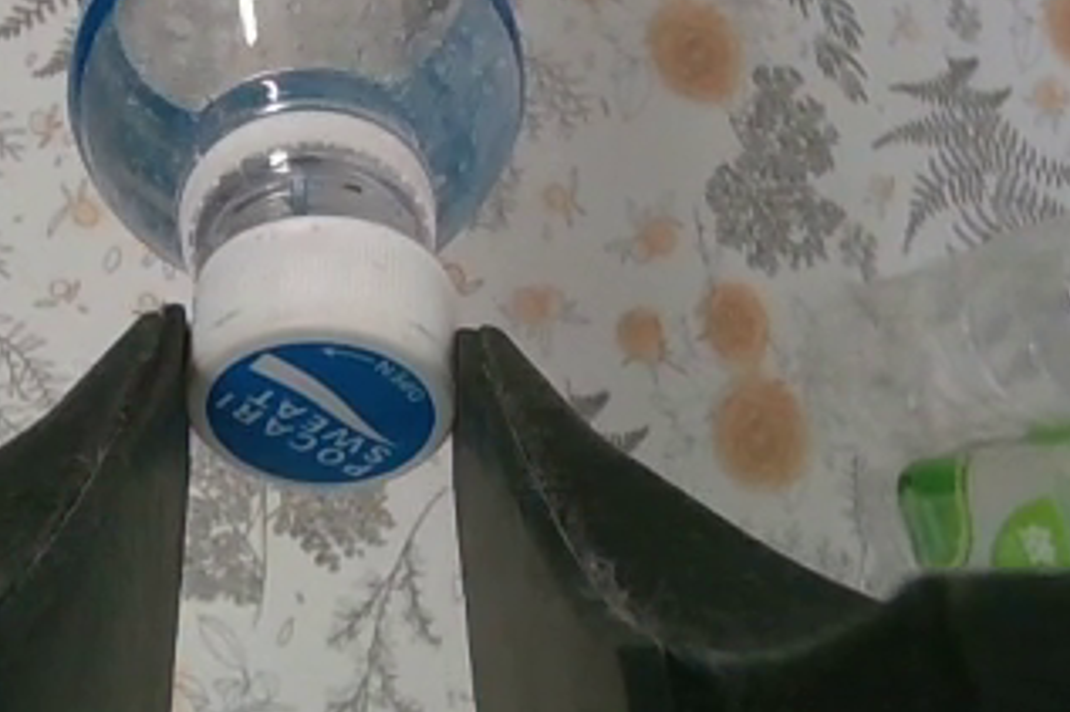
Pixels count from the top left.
To get the cap located at (322, 315) out of the picture by the shortest sideways route, do I slide it left or right? -> left
Does hugging the right side of the frame give less or more clearance from the cap located at (322, 315) than hugging the left side? -> more
